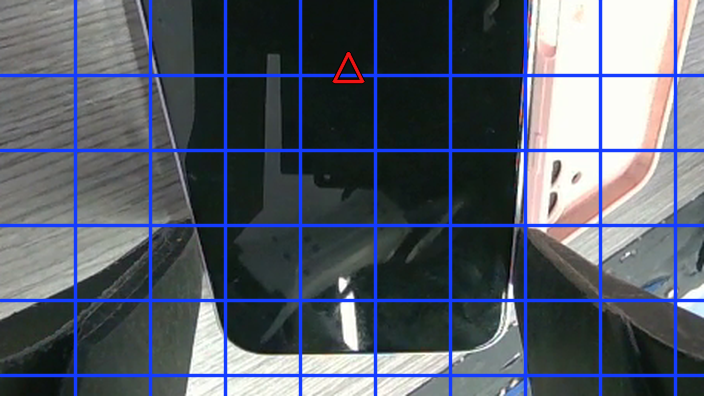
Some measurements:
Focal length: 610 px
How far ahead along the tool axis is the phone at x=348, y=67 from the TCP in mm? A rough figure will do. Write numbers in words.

eleven millimetres

